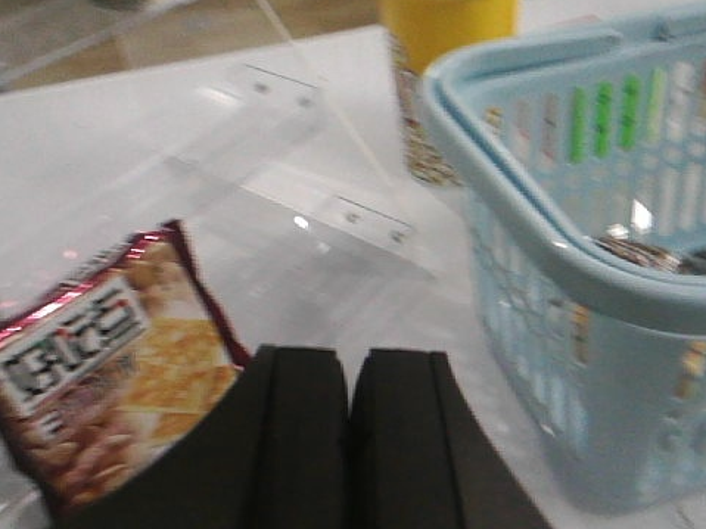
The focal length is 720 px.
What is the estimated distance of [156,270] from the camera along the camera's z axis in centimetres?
40.4

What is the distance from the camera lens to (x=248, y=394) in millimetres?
97

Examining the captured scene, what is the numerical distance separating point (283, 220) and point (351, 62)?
0.31 meters

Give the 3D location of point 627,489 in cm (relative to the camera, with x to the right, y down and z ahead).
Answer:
(14.3, 11.7, 38.3)

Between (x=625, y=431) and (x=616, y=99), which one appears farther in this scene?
(x=616, y=99)

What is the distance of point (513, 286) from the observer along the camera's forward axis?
1.304ft

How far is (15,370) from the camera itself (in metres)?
0.35

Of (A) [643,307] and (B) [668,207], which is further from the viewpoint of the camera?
(B) [668,207]

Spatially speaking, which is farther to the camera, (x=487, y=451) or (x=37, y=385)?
(x=37, y=385)

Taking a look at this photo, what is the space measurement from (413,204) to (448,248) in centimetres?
6.9

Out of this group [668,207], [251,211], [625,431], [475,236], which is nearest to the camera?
[625,431]

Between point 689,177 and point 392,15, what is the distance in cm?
25.1

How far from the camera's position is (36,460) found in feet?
1.20

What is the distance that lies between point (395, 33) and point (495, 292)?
0.25 metres

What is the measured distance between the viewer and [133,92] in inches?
32.89

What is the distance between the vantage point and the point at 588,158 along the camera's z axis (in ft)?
1.58

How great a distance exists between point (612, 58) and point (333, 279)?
252mm

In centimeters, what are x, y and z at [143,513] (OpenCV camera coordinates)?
(-2.1, 2.5, 7.3)

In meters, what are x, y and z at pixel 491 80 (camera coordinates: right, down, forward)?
(0.083, -0.110, 0.428)

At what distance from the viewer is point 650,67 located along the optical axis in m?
0.46

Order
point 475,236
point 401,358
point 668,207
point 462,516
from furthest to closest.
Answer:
point 668,207 → point 475,236 → point 401,358 → point 462,516

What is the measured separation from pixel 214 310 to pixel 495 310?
0.17 meters

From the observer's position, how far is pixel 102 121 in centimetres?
78.6
